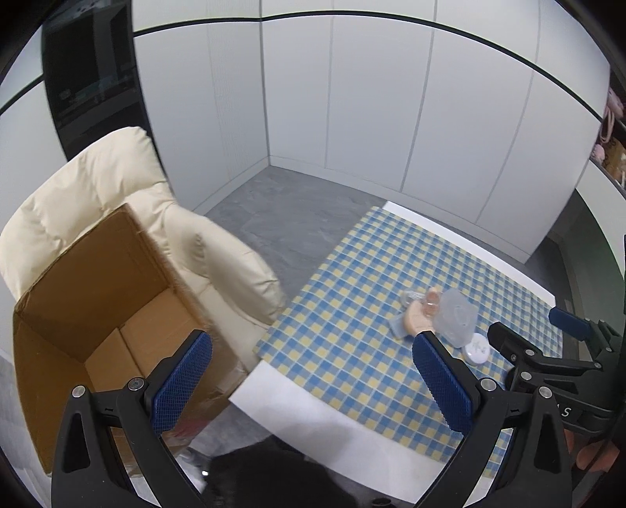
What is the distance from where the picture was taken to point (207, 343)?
0.333 feet

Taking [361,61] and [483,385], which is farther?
[361,61]

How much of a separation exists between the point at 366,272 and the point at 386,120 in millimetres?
948

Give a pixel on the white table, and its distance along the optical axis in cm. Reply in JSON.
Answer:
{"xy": [313, 422], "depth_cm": 27.0}

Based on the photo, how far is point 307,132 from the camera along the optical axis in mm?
1248

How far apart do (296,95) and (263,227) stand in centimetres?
77.2

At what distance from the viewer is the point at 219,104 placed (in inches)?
37.09

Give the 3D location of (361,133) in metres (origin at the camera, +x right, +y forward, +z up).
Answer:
(0.259, 1.103, 0.681)

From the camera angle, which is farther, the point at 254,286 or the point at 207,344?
the point at 254,286

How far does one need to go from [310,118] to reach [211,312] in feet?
3.911

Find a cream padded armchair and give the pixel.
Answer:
(98, 188)

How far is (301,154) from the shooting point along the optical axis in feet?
4.536

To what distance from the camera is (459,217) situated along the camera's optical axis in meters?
1.139

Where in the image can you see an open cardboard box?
[98,313]

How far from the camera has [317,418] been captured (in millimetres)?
274

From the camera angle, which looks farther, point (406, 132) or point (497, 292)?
point (406, 132)

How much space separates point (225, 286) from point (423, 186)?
114.8 centimetres

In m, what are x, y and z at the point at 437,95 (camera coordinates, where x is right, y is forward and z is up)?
(0.558, 0.758, 0.749)

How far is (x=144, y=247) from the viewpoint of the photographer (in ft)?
1.147

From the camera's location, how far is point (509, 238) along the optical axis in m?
1.019
